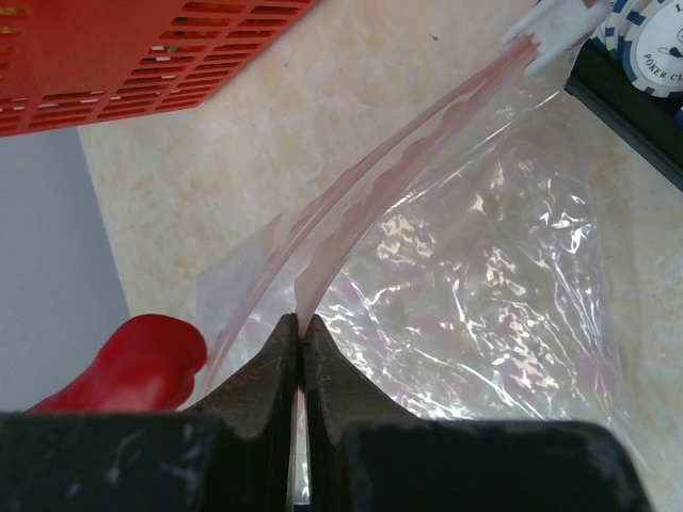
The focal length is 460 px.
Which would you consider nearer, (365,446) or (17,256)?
(365,446)

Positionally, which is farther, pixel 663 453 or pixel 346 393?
pixel 663 453

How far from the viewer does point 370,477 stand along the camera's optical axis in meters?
0.03

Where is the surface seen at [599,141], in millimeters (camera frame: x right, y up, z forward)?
(127, 57, 235)

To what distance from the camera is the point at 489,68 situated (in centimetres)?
23.8

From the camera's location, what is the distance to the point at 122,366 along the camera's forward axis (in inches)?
5.19

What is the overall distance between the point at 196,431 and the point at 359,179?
0.855ft

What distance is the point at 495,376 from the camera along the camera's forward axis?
0.29m

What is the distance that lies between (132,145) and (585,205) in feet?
1.67

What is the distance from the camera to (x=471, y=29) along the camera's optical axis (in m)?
0.26

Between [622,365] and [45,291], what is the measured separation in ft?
2.33

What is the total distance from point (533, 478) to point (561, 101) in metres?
0.25

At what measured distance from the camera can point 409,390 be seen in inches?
12.62

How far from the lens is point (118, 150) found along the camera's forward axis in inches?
23.15

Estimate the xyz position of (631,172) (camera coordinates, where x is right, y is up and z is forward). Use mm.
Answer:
(139, 40, 229)

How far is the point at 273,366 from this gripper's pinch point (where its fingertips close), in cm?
5.1

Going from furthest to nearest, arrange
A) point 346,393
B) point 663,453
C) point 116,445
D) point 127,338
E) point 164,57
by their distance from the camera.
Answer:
point 164,57
point 663,453
point 127,338
point 346,393
point 116,445

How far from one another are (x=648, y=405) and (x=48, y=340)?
71.5 cm

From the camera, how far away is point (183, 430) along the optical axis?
32 millimetres

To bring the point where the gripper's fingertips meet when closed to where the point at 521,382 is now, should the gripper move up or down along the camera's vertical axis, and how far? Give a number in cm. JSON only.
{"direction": "down", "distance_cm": 5.4}

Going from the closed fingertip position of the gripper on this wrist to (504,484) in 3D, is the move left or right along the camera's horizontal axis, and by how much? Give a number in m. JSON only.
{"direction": "right", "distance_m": 0.024}

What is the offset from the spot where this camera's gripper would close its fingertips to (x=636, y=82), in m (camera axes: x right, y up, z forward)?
(0.123, 0.087, 0.030)

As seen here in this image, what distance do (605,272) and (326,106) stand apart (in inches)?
8.47

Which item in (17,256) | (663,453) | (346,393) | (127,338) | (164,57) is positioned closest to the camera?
(346,393)

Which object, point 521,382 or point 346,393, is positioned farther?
point 521,382

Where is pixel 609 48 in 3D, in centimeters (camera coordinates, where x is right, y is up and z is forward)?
(10.4, 8.1, 18.4)

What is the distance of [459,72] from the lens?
0.27 meters
